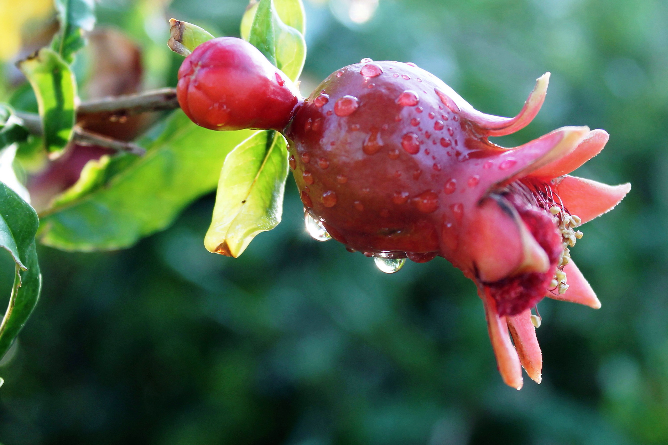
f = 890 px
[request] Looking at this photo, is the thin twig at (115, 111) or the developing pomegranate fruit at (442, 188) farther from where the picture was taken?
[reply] The thin twig
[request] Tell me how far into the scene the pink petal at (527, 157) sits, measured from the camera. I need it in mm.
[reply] 133 millimeters
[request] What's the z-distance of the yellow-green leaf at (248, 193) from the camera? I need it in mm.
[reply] 148 millimeters
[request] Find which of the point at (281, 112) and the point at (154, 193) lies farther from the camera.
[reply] The point at (154, 193)
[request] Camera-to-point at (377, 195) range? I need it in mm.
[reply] 137 millimeters
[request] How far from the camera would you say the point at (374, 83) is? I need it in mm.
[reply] 140 millimeters
